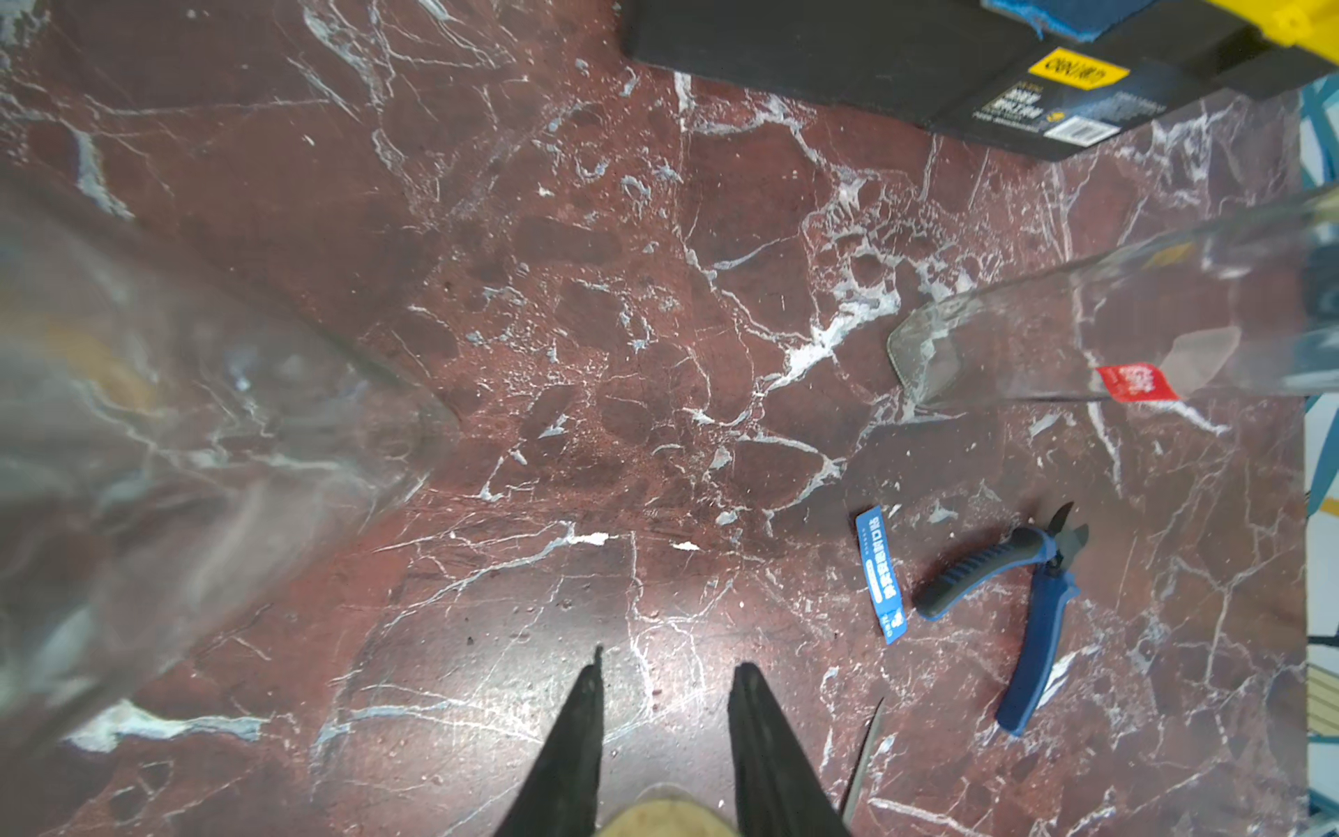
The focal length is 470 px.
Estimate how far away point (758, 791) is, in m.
0.071
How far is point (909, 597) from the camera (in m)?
0.305
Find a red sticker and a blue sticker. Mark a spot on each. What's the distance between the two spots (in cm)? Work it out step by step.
Red sticker: at (1137, 381), depth ≈ 19.1 cm
Blue sticker: at (886, 597), depth ≈ 29.8 cm
Gap across the image ≈ 13.2 cm
Depth gap = 29.8 - 19.1 = 10.7 cm
Distance = √(gap across the image² + depth gap²) = √(13.2² + 10.7²) = 17.0 cm
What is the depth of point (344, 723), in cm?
20.9
